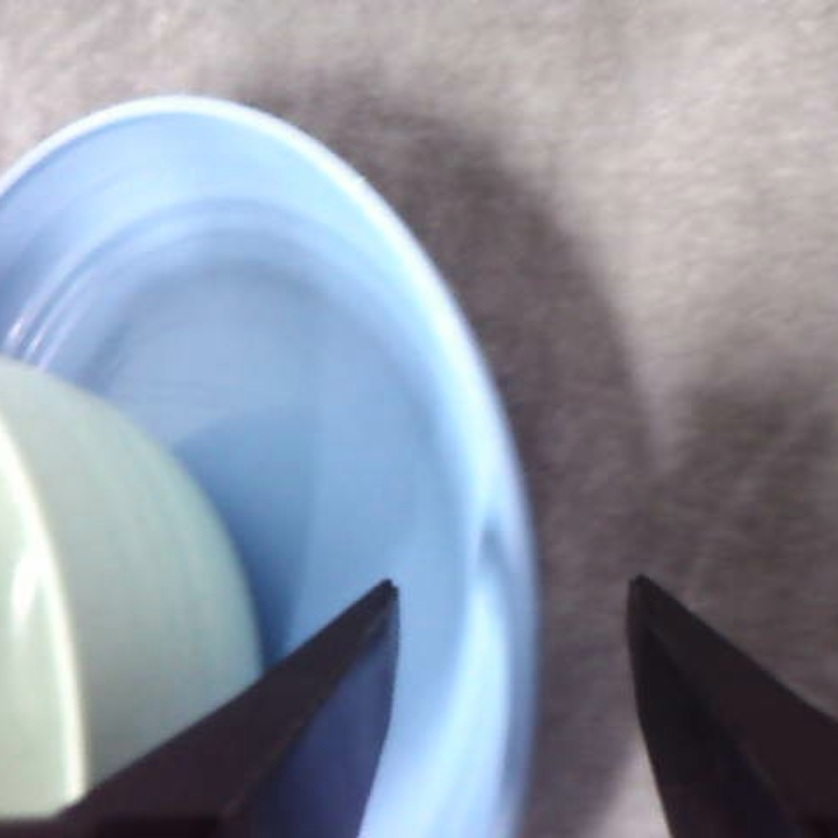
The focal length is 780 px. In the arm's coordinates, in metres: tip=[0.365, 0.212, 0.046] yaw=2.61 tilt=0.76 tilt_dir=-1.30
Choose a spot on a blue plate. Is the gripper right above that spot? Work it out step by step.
Blue plate: pixel (178, 257)
Going straight down, the gripper lands at: (517, 605)
Error right in the image ≈ -0.094 m
Error up in the image ≈ 0.073 m
Image right, in the arm's axes = (cos(yaw), sin(yaw)) = (cos(2.61), sin(2.61)) = (-0.862, 0.507)
Image up, in the arm's axes = (-sin(yaw), cos(yaw)) = (-0.507, -0.862)
Move = error right × image right + error up × image up = -0.094 × (-0.862, 0.507) + 0.073 × (-0.507, -0.862) = (0.044, -0.111) m
New position = tip + move = (0.365, 0.212) + (0.044, -0.111) = (0.409, 0.101) m
Distance to move = √(0.044² + (-0.111)²) = 0.119 m
Lined up (within 0.02 m)? 0.119 ≥ 0.02, so no
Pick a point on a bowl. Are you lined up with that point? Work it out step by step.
Bowl: pixel (98, 624)
Going straight down, the gripper lands at: (517, 605)
Error right in the image ≈ -0.035 m
Error up in the image ≈ -0.001 m
Image right, in the arm's axes = (cos(yaw), sin(yaw)) = (cos(2.61), sin(2.61)) = (-0.862, 0.507)
Image up, in the arm's axes = (-sin(yaw), cos(yaw)) = (-0.507, -0.862)
Move = error right × image right + error up × image up = -0.035 × (-0.862, 0.507) + (-0.001) × (-0.507, -0.862) = (0.031, -0.017) m
New position = tip + move = (0.365, 0.212) + (0.031, -0.017) = (0.396, 0.195) m
Distance to move = √(0.031² + (-0.017)²) = 0.035 m
Lined up (within 0.02 m)? 0.035 ≥ 0.02, so no
